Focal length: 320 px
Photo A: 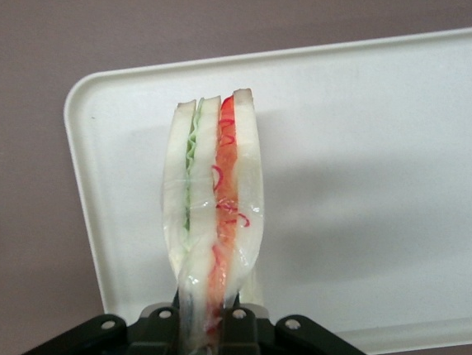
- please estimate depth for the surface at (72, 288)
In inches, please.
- About 11.1 in
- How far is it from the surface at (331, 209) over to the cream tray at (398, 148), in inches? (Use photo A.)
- About 2.9 in
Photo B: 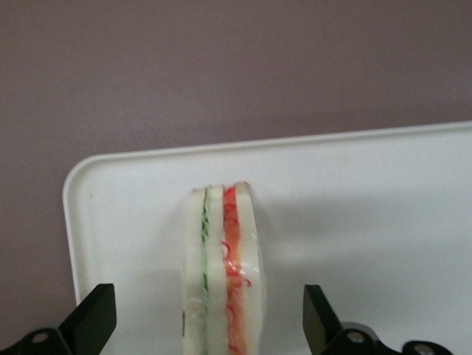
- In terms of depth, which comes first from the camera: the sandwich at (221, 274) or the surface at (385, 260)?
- The sandwich at (221, 274)
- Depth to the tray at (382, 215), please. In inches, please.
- About 10.6 in
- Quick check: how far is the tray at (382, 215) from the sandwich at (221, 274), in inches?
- About 6.2 in
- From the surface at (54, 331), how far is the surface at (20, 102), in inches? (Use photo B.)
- About 8.9 in
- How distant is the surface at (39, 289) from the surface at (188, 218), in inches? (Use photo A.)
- About 8.8 in
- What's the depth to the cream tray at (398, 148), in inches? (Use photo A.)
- About 10.5 in
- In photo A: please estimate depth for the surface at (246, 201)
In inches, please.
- About 5.7 in
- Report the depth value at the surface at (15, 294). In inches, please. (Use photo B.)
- About 10.6 in
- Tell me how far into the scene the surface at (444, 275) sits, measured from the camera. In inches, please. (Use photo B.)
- About 10.7 in
